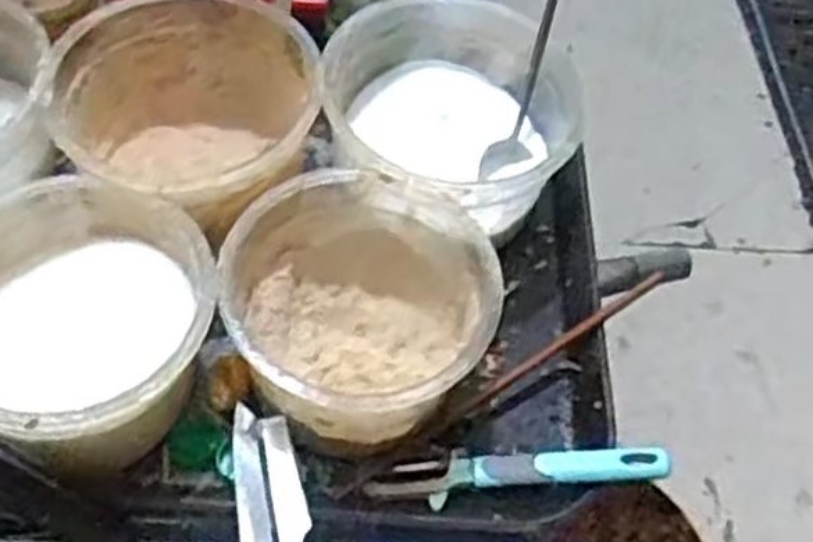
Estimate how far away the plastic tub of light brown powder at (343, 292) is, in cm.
59.1
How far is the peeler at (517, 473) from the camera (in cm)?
57.1
